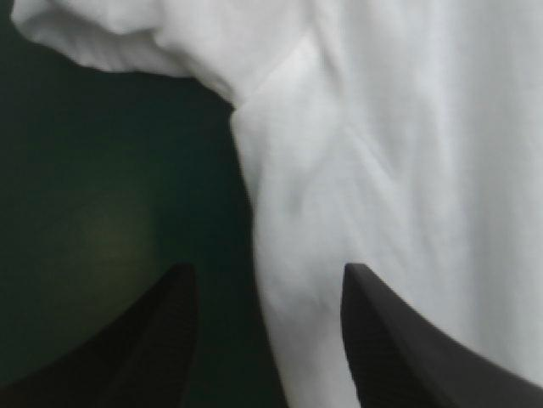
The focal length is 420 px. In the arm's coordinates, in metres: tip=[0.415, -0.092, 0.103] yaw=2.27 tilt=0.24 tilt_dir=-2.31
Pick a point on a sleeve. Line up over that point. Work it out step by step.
Sleeve: pixel (226, 42)
Going straight down, the gripper lands at: (274, 272)
Gap right in the image ≈ -0.013 m
Gap up in the image ≈ 0.073 m
Image right, in the arm's axes = (cos(yaw), sin(yaw)) = (cos(2.27), sin(2.27)) = (-0.644, 0.765)
Image up, in the arm's axes = (-sin(yaw), cos(yaw)) = (-0.765, -0.644)
Move = gap right · image right + gap up · image up = -0.013 · (-0.644, 0.765) + 0.073 · (-0.765, -0.644) = (-0.047, -0.057) m
Target = tip + move = (0.415, -0.092) + (-0.047, -0.057) = (0.368, -0.149) m
Distance to move = √((-0.047)² + (-0.057)²) = 0.074 m
Lined up before moving (within 0.02 m)? 0.074 ≥ 0.02, so no
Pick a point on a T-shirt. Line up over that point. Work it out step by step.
T-shirt: pixel (387, 116)
Going straight down, the gripper lands at: (274, 272)
Gap right in the image ≈ 0.037 m
Gap up in the image ≈ 0.050 m
Image right, in the arm's axes = (cos(yaw), sin(yaw)) = (cos(2.27), sin(2.27)) = (-0.644, 0.765)
Image up, in the arm's axes = (-sin(yaw), cos(yaw)) = (-0.765, -0.644)
Move = gap right · image right + gap up · image up = 0.037 · (-0.644, 0.765) + 0.050 · (-0.765, -0.644) = (-0.062, -0.004) m
Target = tip + move = (0.415, -0.092) + (-0.062, -0.004) = (0.353, -0.096) m
Distance to move = √((-0.062)² + (-0.004)²) = 0.062 m
Lined up before moving (within 0.02 m)? 0.062 ≥ 0.02, so no
